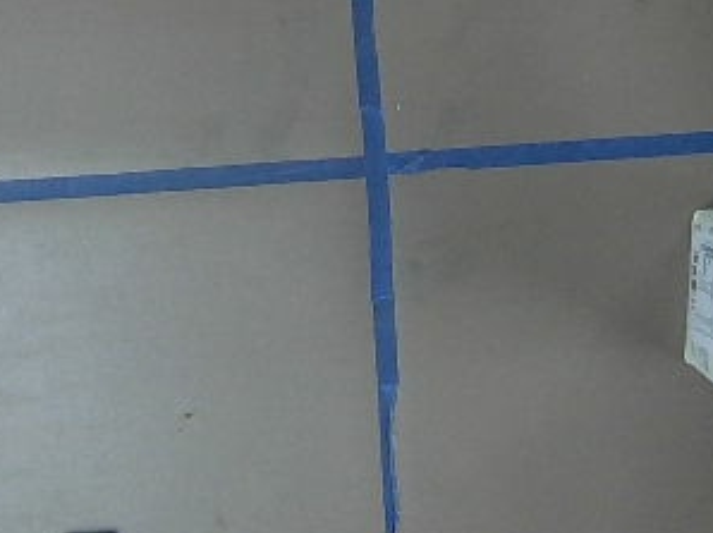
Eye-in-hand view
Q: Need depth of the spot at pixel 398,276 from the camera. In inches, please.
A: 20.1 inches.
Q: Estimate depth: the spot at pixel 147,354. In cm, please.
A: 51.8 centimetres.
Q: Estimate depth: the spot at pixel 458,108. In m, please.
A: 0.497 metres.
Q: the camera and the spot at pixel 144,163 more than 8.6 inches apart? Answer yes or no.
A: Yes.
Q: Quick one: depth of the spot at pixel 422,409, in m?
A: 0.523 metres.
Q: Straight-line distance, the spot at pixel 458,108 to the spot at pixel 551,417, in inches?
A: 5.9 inches.
